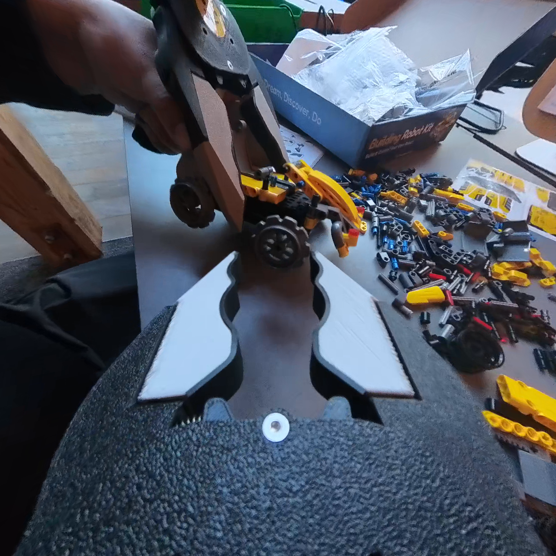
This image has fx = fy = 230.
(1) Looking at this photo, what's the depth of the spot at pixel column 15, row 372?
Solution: 17.3 cm
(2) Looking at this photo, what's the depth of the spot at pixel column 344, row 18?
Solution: 46.7 cm
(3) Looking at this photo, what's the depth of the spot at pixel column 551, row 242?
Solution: 27.9 cm
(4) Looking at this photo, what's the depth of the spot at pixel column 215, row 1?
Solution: 16.7 cm
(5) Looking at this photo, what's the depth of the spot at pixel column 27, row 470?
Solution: 14.1 cm
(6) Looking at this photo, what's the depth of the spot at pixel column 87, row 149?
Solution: 148.4 cm
